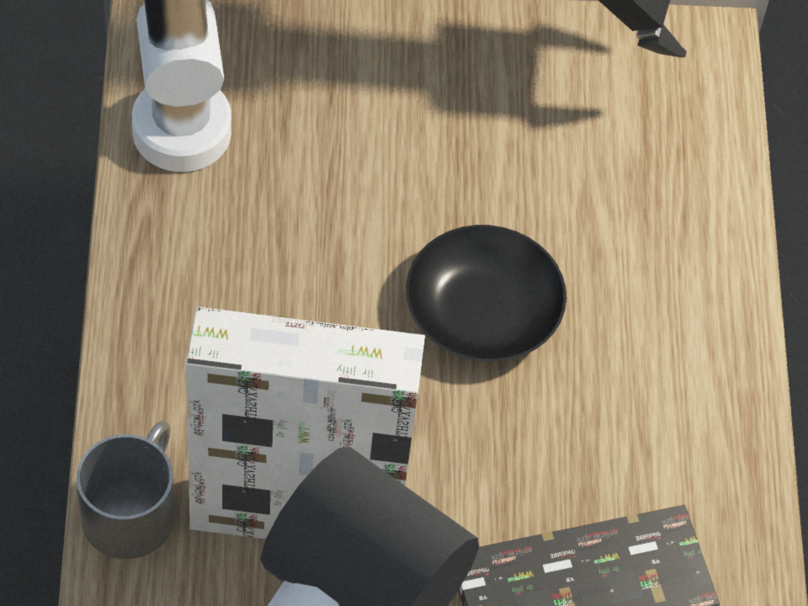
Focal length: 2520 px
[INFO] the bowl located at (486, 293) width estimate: 0.15 m
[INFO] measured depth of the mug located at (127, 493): 2.27 m
